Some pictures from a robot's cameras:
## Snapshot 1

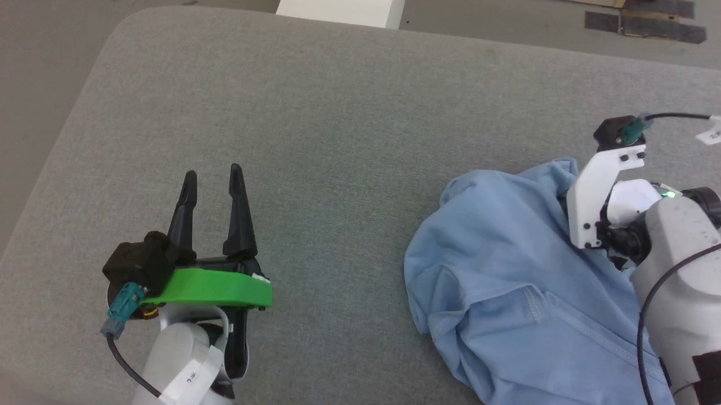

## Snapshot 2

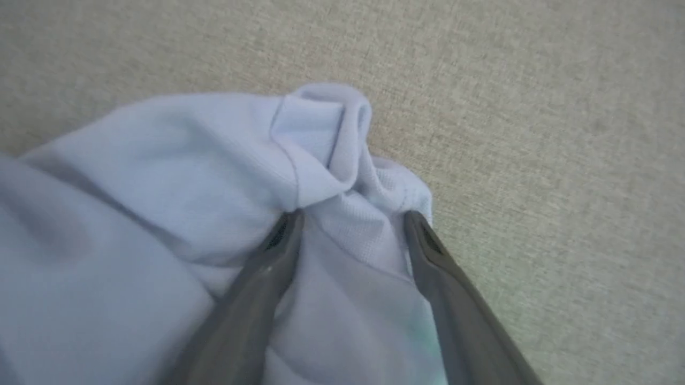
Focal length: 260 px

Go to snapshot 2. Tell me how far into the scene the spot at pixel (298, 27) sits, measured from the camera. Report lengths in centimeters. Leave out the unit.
9.6
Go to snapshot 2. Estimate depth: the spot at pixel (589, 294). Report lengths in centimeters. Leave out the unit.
9.1
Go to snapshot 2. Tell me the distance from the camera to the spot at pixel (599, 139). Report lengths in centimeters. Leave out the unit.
9.5
